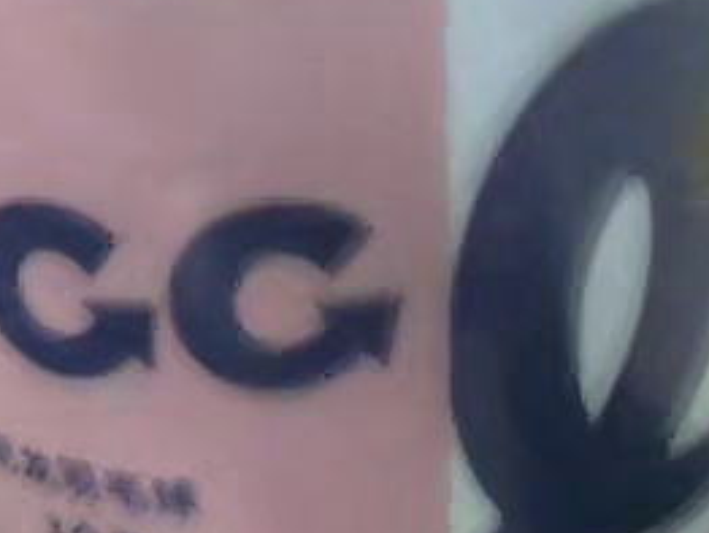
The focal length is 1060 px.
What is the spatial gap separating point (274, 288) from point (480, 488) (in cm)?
1.6

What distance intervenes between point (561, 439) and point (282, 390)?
1.6 cm

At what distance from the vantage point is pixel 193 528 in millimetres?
58

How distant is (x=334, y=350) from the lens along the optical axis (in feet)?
0.185

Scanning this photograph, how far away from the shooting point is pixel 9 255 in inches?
2.26

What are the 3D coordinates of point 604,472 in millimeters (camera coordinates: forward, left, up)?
(62, -14, -12)

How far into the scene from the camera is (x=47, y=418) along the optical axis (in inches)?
2.37

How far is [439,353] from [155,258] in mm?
16

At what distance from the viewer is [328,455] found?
5.8 cm

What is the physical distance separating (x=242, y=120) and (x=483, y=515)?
0.084ft

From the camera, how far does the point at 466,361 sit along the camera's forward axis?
0.057 metres

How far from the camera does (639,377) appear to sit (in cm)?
6.2

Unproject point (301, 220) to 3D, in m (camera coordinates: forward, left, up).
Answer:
(0.054, 0.003, 0.002)

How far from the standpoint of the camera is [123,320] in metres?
0.057

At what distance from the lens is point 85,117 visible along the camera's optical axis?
0.053 m

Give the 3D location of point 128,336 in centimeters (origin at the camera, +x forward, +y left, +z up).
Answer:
(5.7, 1.2, -0.4)
